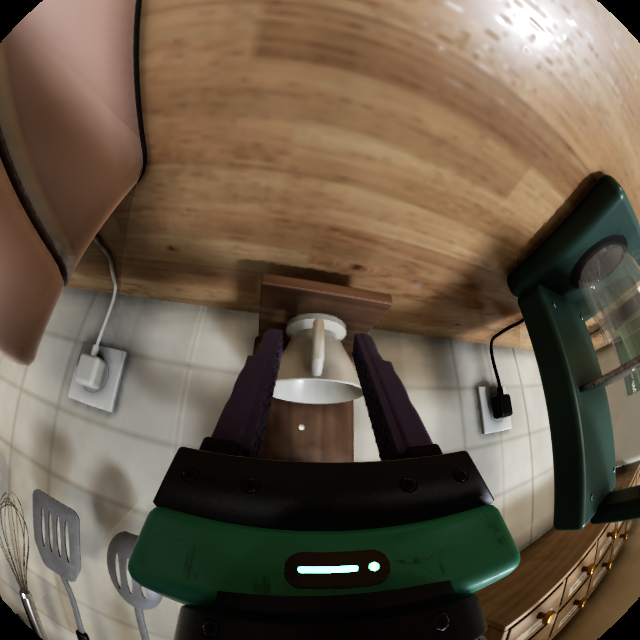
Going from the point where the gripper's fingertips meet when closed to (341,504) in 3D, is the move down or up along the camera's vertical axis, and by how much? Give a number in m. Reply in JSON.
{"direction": "down", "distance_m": 0.025}

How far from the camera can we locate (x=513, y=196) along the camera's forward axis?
0.16 metres

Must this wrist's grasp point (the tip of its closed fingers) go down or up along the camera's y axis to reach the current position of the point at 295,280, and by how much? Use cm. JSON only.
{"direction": "up", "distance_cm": 4.9}

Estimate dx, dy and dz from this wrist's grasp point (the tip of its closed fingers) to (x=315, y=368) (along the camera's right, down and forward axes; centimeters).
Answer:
(-0.2, 2.1, 2.0)

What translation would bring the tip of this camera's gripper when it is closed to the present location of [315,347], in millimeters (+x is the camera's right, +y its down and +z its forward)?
(-2, 5, 16)

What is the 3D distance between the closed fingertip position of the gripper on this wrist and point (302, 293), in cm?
6.4

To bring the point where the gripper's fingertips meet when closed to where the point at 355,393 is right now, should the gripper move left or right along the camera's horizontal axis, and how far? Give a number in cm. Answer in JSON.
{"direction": "right", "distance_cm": 3.8}

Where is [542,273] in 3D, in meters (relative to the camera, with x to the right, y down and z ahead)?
(0.238, -0.050, 0.197)

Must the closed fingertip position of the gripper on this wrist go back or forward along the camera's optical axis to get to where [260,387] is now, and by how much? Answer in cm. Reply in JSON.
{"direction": "back", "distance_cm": 6.5}

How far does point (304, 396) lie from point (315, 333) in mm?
116

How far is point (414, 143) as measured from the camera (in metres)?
0.14

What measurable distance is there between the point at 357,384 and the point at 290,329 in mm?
90

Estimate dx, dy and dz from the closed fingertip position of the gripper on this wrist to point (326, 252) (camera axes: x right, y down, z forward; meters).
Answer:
(0.008, -0.081, 0.077)

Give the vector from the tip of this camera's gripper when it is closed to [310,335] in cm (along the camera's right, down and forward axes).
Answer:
(-0.8, -0.1, 7.0)

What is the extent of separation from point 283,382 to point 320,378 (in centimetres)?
8.3

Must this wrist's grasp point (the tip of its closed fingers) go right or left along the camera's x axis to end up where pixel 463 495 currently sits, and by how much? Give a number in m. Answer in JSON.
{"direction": "right", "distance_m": 0.036}

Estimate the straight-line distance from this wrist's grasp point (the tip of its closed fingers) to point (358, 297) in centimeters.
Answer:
7.4

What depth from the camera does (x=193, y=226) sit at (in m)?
0.21

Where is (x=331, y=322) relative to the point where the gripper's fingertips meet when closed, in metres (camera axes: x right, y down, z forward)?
(0.012, -0.013, 0.078)

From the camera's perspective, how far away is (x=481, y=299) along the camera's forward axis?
0.30m
